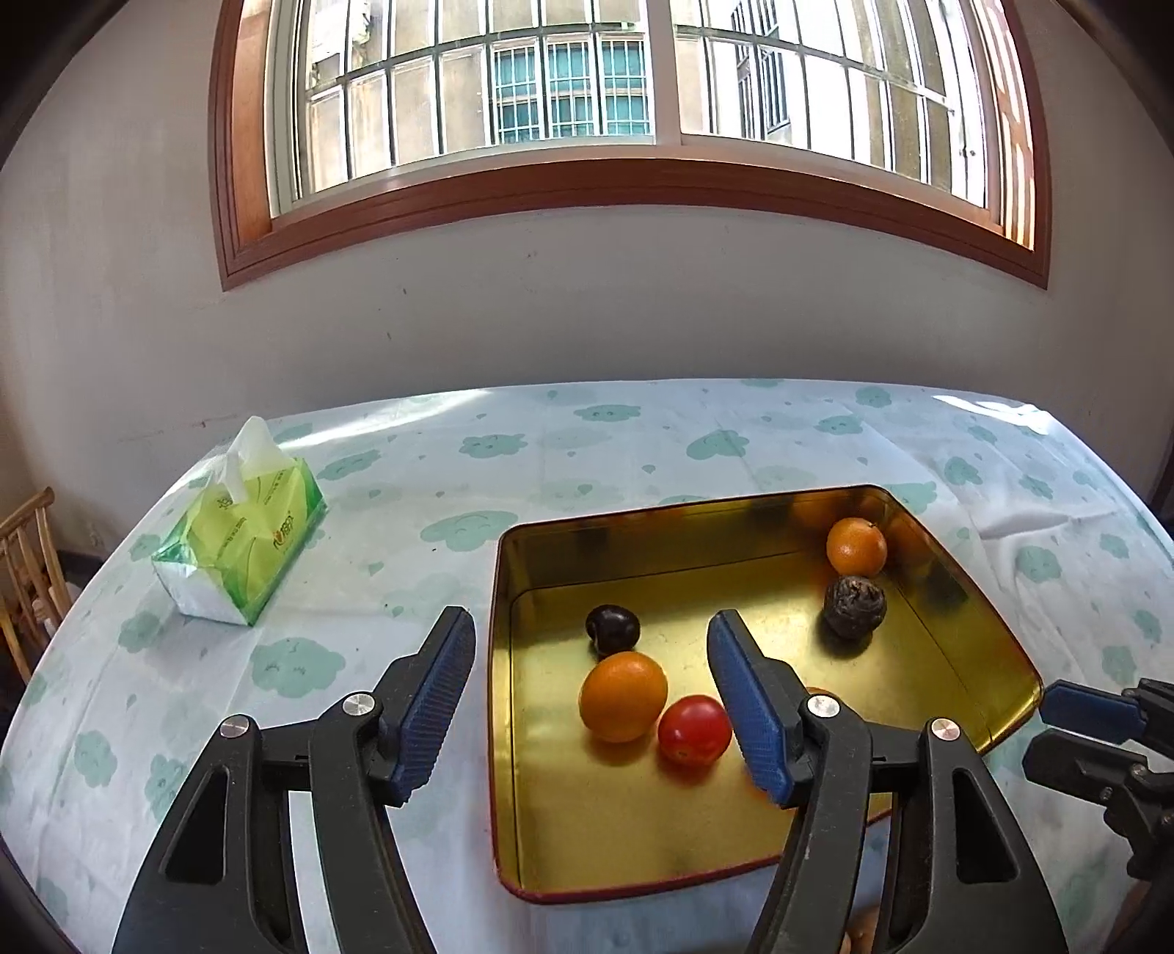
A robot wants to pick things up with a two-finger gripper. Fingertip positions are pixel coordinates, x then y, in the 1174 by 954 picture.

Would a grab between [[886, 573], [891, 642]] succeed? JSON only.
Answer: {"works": false, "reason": "slips"}

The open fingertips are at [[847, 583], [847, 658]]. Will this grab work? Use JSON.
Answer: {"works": true}

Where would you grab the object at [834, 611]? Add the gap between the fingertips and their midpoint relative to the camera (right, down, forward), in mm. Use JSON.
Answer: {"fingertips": [[809, 611], [887, 620]], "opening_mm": 50, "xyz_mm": [144, 66, 214]}

